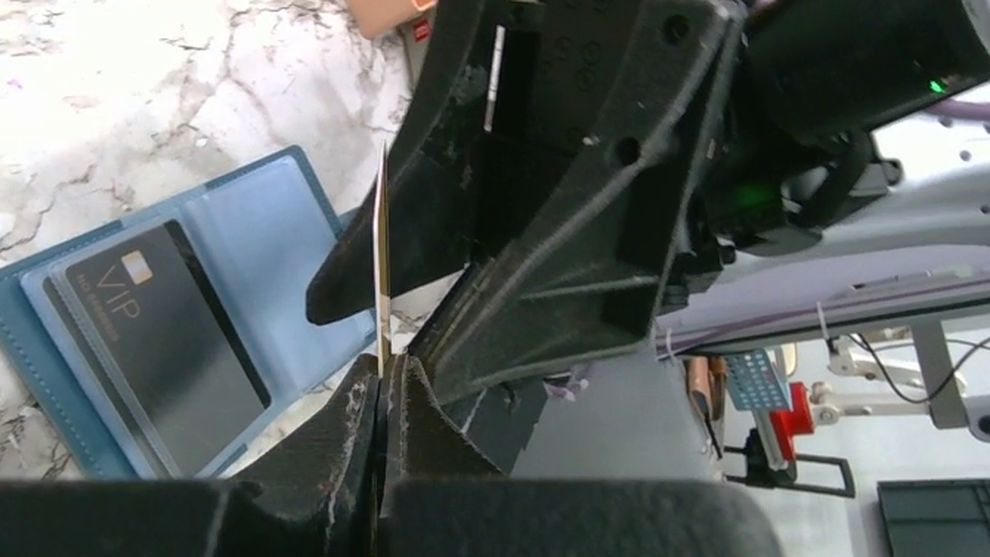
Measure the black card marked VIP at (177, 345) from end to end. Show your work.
Actual span ≈ 8.4 cm
Endpoints: (118, 244), (232, 439)
Span in pixels = √((232 - 118)² + (439 - 244)²) = 226 px
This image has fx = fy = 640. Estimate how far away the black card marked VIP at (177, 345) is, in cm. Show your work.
Distance from the camera = focal length × actual span / span in pixels = 640 × 8.4 / 226 = 23.8 cm
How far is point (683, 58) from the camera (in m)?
0.16
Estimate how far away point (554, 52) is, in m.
0.20
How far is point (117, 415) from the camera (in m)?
0.21
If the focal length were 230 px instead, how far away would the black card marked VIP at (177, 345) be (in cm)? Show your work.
Distance from the camera = focal length × actual span / span in pixels = 230 × 8.4 / 226 = 8.5 cm
